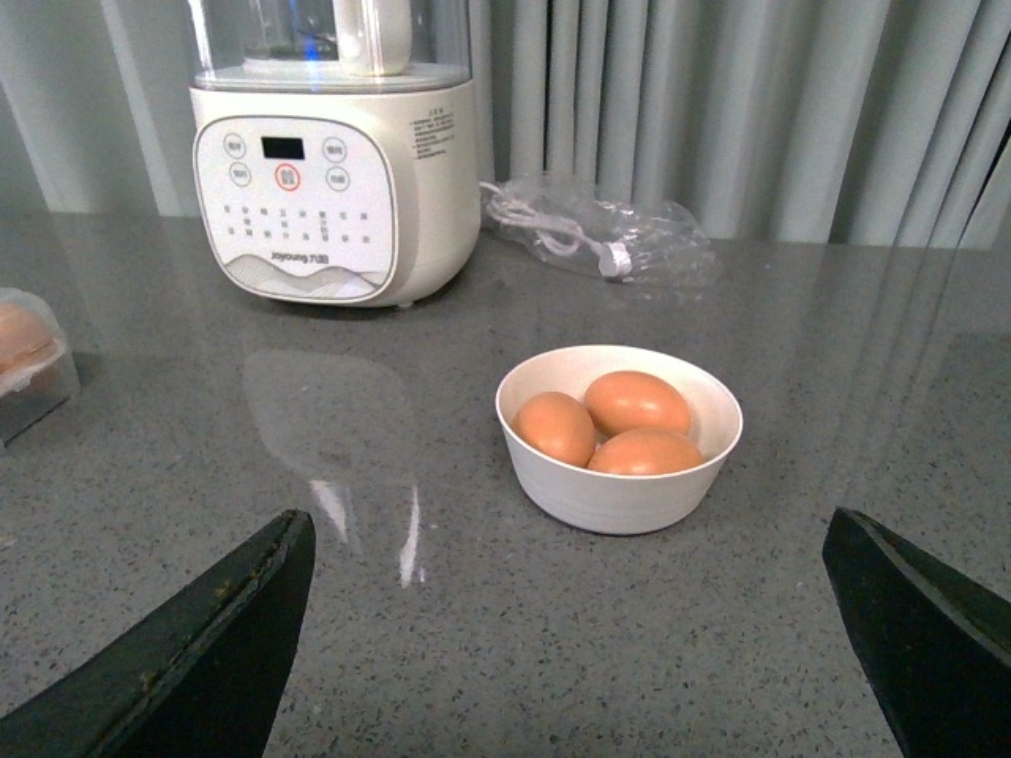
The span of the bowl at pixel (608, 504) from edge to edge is 10.7 cm.
